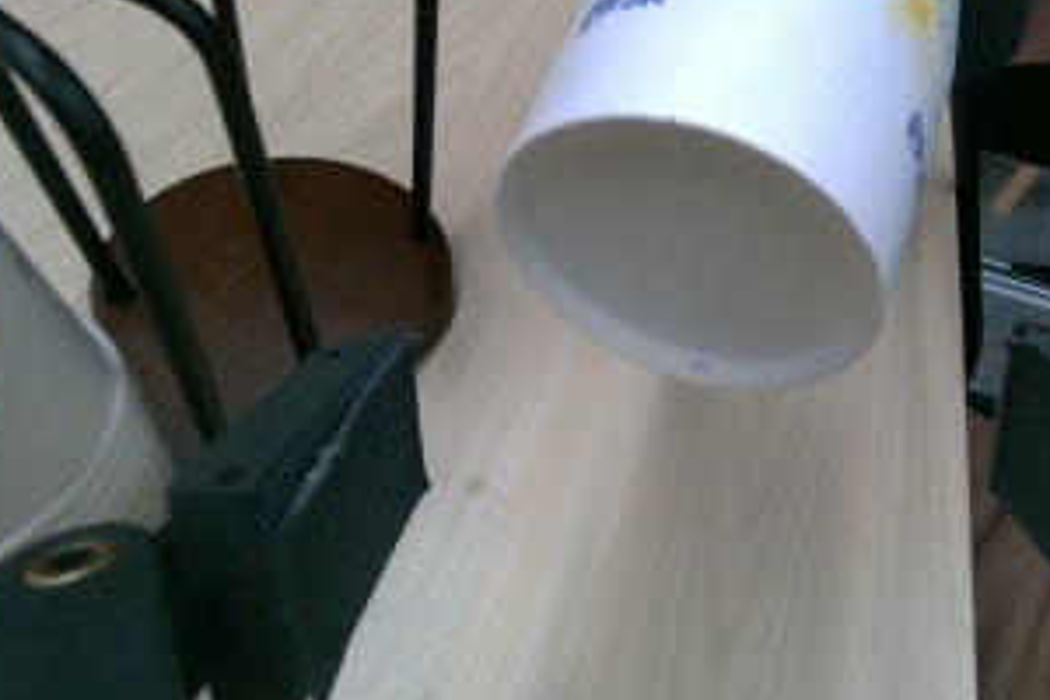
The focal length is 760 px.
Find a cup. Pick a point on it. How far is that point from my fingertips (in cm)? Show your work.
Where the fingertips would meet: at (699, 369), depth ≈ 11.4 cm
Cup: at (712, 176), depth ≈ 8.8 cm
Ahead = object depth - fingertip depth = 8.8 - 11.4 = -2.6 cm
Right of the fingertips ≈ -0.1 cm
Down from the fingertips ≈ -2.4 cm
Straight-line distance = √(ahead² + right² + down²) = √((-2.6)² + (-0.1)² + (-2.4)²) = 3.5 cm
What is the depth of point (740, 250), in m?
0.10
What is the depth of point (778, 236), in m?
0.09
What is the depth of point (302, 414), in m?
0.07
